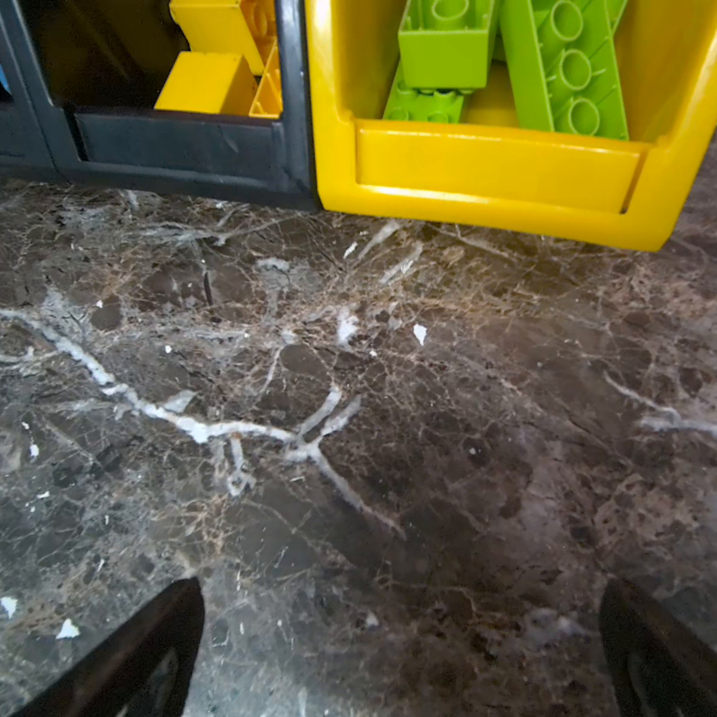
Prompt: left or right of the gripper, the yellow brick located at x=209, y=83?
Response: Left.

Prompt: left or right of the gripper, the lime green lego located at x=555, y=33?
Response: Right.

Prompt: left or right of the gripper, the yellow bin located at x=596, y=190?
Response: Right.

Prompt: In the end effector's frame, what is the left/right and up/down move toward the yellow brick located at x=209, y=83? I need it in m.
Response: Left: 0.078 m; up: 0.113 m.

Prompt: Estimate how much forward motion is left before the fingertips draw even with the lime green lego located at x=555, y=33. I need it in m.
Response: About 0.115 m.

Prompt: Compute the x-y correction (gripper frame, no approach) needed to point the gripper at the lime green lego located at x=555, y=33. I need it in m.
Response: Right: 0.058 m; up: 0.123 m.

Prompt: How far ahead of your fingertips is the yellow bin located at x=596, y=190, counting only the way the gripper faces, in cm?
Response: About 7.5 cm.

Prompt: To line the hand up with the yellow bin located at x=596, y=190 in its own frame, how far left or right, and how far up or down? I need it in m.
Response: Right: 0.064 m; up: 0.078 m.

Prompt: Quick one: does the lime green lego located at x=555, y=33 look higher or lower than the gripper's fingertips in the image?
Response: Higher.

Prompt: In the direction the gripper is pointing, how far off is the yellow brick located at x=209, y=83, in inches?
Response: About 5.6 in.

